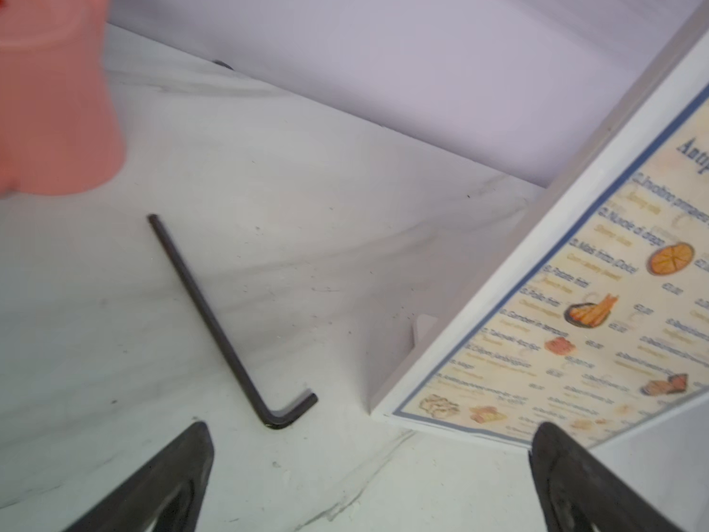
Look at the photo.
[INFO] the black Allen key at (220, 336) offset from gripper (L/R): left: 12.3cm
[INFO] the black Allen key at (220, 336) forward offset from the jaw tips along the approach axis: 13.4cm
